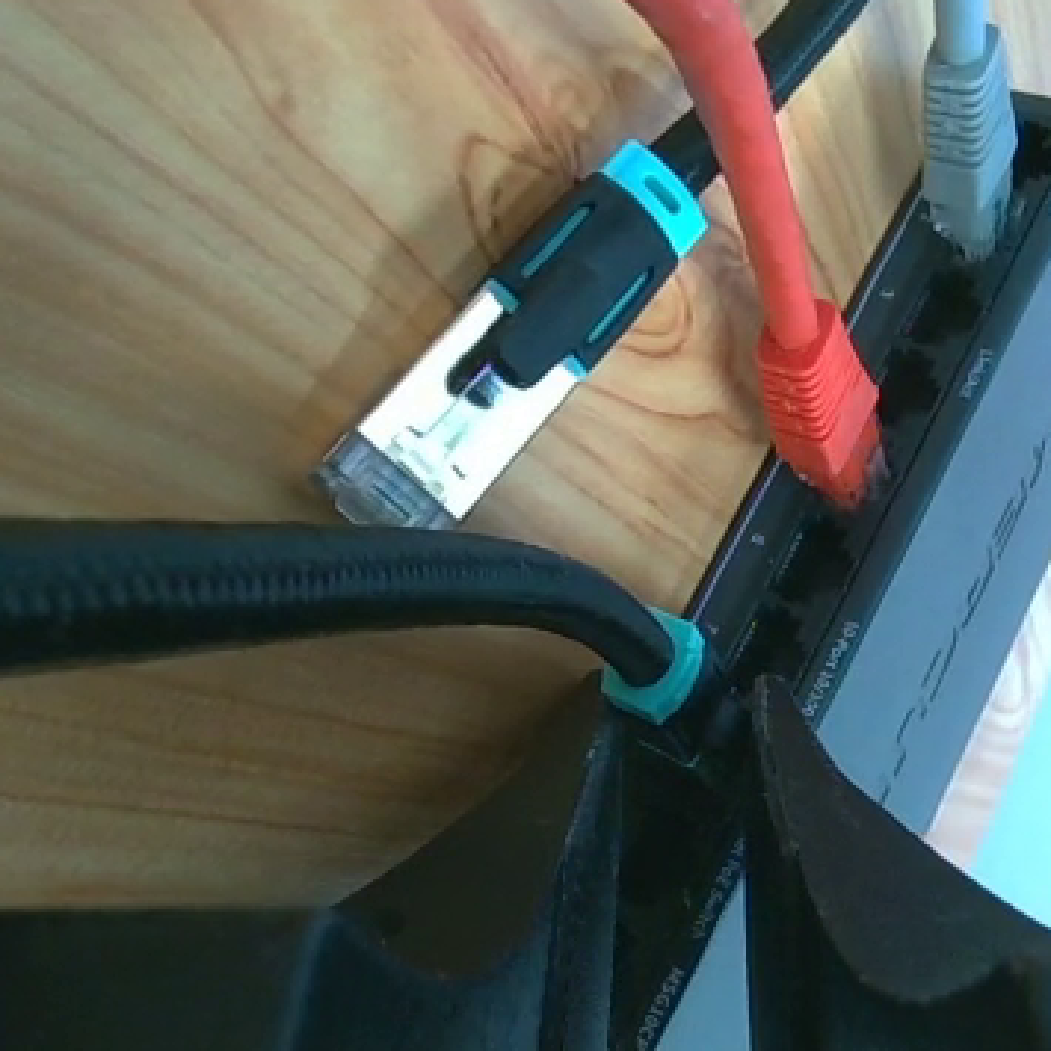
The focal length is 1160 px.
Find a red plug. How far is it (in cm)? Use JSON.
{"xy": [818, 386], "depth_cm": 13.9}
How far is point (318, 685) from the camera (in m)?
0.105
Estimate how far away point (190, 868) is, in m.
0.100
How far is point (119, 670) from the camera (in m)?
0.087
